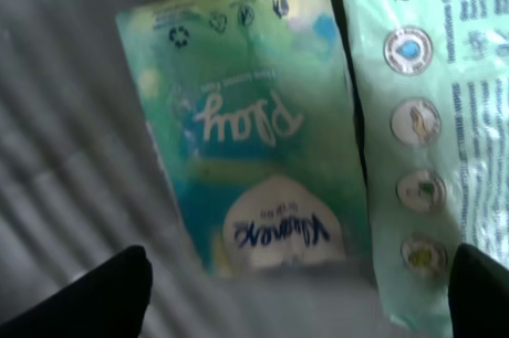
A bar sliding in from the right side of the image would reach which one last, the green wipes pack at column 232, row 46 or the pale green packet at column 454, row 1?
the green wipes pack
Along the image's horizontal, which way should someone push the green wipes pack to move it toward the pale green packet at column 454, row 1, right or left?
right
